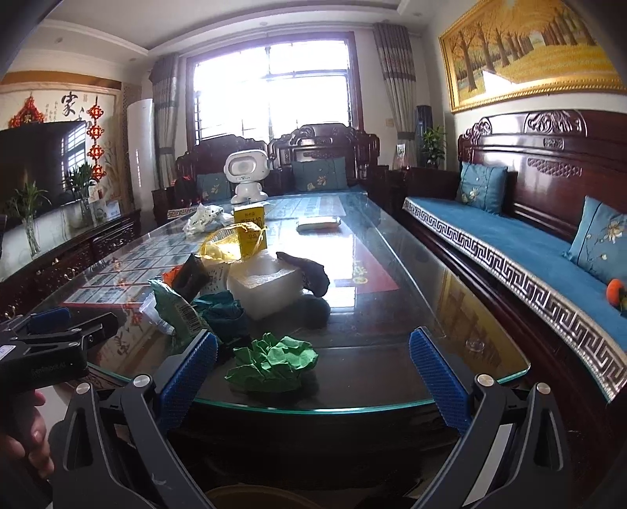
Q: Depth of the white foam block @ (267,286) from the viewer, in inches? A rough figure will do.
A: Roughly 11 inches from the viewpoint.
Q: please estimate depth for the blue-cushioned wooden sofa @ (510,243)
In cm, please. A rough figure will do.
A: It's about 71 centimetres away.
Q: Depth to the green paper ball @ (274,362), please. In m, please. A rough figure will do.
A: 0.18 metres, roughly.
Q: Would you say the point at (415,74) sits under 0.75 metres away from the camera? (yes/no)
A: no
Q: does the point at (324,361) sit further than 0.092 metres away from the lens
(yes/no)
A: yes
